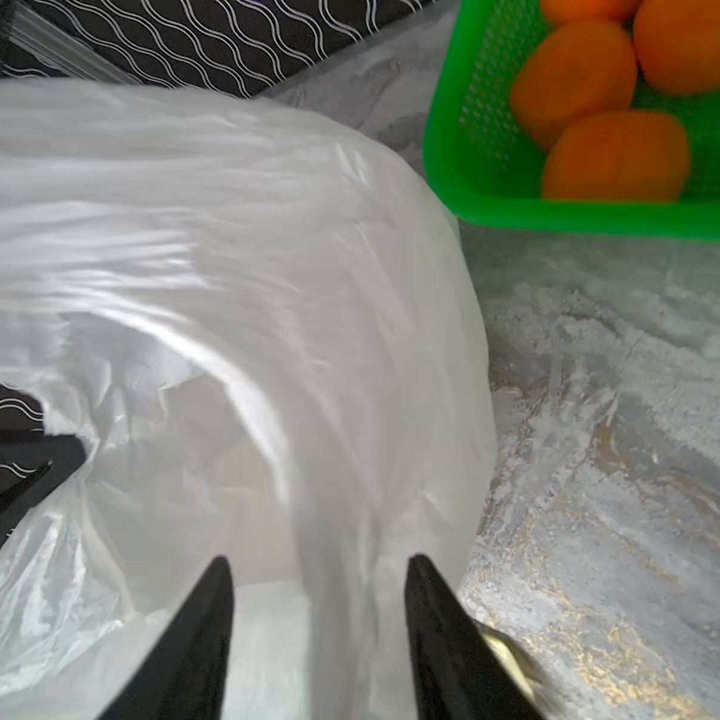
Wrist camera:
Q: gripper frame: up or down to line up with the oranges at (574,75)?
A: up
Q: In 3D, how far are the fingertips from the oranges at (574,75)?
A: 12.8 in
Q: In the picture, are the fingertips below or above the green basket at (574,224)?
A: below
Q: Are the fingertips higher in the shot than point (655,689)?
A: yes
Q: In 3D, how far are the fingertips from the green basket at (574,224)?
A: 8.6 in
